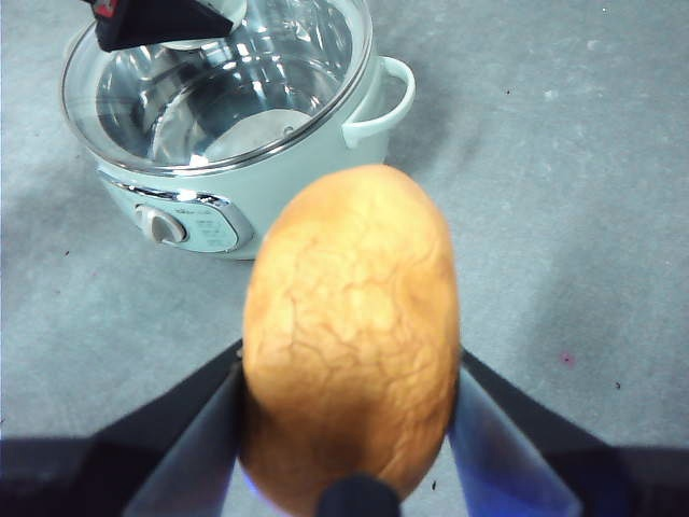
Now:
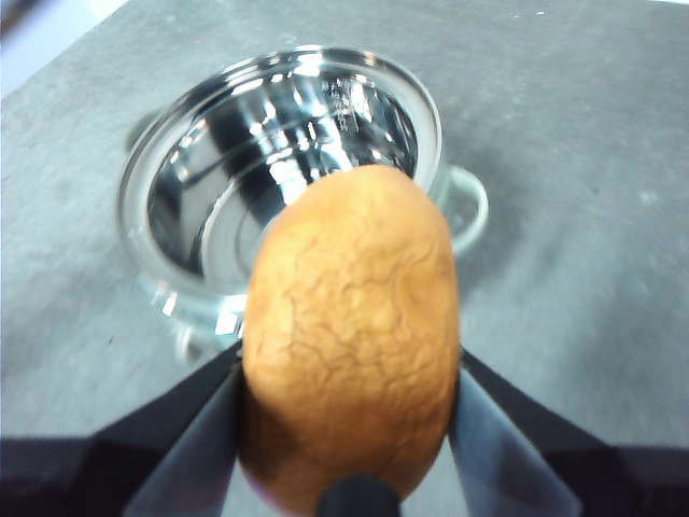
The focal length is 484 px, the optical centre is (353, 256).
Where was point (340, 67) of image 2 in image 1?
out of view
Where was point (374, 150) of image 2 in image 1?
[309, 59]
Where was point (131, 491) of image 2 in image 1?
on the gripper
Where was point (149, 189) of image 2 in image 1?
[98, 85]
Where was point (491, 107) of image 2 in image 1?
[416, 25]
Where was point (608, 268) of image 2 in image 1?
[519, 154]
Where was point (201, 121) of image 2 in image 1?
hidden
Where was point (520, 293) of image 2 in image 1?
[447, 180]
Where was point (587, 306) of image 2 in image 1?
[502, 185]
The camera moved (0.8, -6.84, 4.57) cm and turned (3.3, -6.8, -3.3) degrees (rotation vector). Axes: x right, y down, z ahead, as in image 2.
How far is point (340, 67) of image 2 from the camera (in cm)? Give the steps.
In image 1: out of view, so can't triangulate
Estimated depth ~ 37.4 cm
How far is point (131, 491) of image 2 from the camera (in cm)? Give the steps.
In image 1: it moves with the camera, so can't triangulate
Estimated depth ~ 6.7 cm
